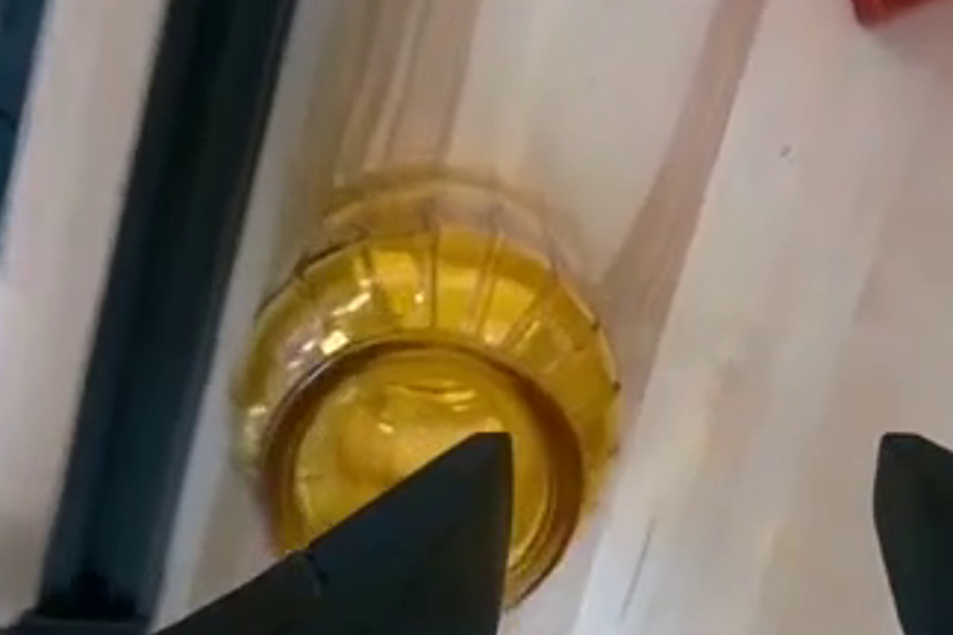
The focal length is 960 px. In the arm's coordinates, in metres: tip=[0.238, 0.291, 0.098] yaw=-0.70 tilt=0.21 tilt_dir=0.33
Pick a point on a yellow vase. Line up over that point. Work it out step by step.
Yellow vase: at (433, 374)
Where the gripper would land: (613, 315)
Offset right in the image ≈ -0.032 m
Offset up in the image ≈ 0.010 m (as if seen from straight overhead; perspective puts the point's pixel below the landing spot)
Image right, in the arm's axes = (cos(yaw), sin(yaw)) = (cos(-0.70), sin(-0.70)) = (0.765, -0.644)
Image up, in the arm's axes = (-sin(yaw), cos(yaw)) = (0.644, 0.765)
Move = offset right × image right + offset up × image up = -0.032 × (0.765, -0.644) + 0.010 × (0.644, 0.765) = (-0.018, 0.028) m
Goal = tip + move = (0.238, 0.291) + (-0.018, 0.028) = (0.220, 0.319) m
Distance to move = √((-0.018)² + 0.028²) = 0.033 m
Lined up already (within 0.02 m)? 0.033 ≥ 0.02, so no
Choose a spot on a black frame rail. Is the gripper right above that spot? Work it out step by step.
Black frame rail: at (189, 160)
Where the gripper would land: (613, 315)
Offset right in the image ≈ -0.088 m
Offset up in the image ≈ 0.036 m
Image right, in the arm's axes = (cos(yaw), sin(yaw)) = (cos(-0.70), sin(-0.70)) = (0.765, -0.644)
Image up, in the arm's axes = (-sin(yaw), cos(yaw)) = (0.644, 0.765)
Move = offset right × image right + offset up × image up = -0.088 × (0.765, -0.644) + 0.036 × (0.644, 0.765) = (-0.044, 0.084) m
Goal = tip + move = (0.238, 0.291) + (-0.044, 0.084) = (0.194, 0.375) m
Distance to move = √((-0.044)² + 0.084²) = 0.095 m
Lined up (within 0.02 m)? 0.095 ≥ 0.02, so no
